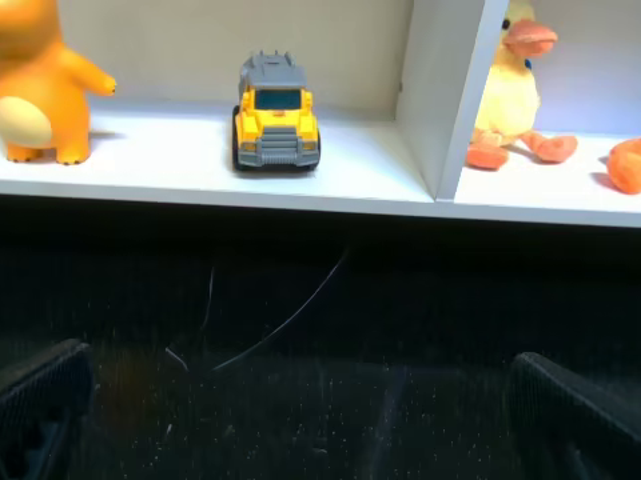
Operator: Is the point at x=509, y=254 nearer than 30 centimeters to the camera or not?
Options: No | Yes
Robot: No
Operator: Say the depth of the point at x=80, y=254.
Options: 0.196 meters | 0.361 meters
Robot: 0.361 meters
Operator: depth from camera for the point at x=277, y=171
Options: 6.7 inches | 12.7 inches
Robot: 12.7 inches
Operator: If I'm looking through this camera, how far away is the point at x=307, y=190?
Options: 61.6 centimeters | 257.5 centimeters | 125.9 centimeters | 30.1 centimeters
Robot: 30.1 centimeters
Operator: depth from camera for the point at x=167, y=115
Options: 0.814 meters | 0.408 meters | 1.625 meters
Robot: 0.408 meters
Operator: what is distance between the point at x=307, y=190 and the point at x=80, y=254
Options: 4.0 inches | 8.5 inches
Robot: 8.5 inches
